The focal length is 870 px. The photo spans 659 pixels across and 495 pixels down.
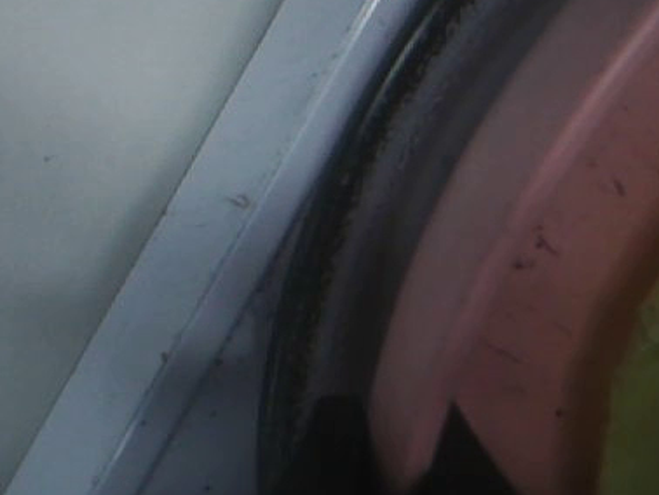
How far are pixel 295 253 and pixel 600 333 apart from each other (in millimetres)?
53

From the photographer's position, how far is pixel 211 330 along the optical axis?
0.483 feet

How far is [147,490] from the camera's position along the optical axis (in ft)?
0.506

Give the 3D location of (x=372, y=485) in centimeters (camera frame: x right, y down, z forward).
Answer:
(0.5, 2.8, 10.2)

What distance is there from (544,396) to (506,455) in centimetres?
1.0

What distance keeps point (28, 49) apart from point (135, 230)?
0.138 ft

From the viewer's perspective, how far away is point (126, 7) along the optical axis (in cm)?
17.0

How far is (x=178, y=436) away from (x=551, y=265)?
74mm

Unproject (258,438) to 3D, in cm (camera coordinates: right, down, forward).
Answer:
(-1.2, 3.4, 15.7)

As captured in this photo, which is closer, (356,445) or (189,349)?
(356,445)

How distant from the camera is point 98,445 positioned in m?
0.150

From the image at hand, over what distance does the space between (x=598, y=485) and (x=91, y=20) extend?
122 millimetres

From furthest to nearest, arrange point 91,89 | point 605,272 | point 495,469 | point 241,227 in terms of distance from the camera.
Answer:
1. point 91,89
2. point 241,227
3. point 605,272
4. point 495,469

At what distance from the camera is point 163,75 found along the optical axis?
0.583 feet

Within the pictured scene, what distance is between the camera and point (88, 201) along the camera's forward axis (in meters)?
0.180

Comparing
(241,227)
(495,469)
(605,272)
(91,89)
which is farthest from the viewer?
(91,89)

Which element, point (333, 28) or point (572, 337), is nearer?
point (572, 337)

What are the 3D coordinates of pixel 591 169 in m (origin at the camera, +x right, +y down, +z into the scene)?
(0.033, -0.010, 0.110)

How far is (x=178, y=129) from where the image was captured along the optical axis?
183 mm

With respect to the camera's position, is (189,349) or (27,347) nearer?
(189,349)

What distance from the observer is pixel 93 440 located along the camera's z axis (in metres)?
0.152

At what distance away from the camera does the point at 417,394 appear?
0.095 m

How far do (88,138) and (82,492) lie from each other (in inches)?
2.68
